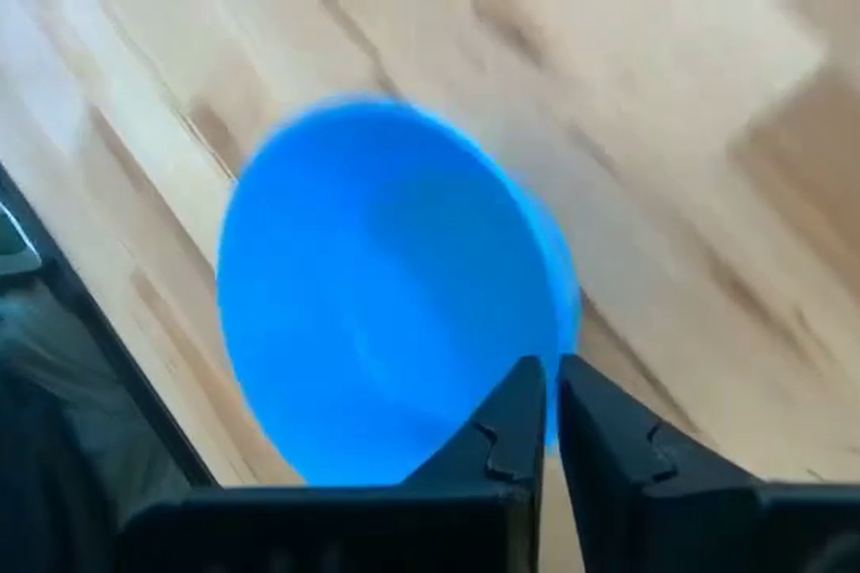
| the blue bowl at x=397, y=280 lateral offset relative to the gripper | left 46 millimeters |
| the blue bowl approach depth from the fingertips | 66 millimeters |
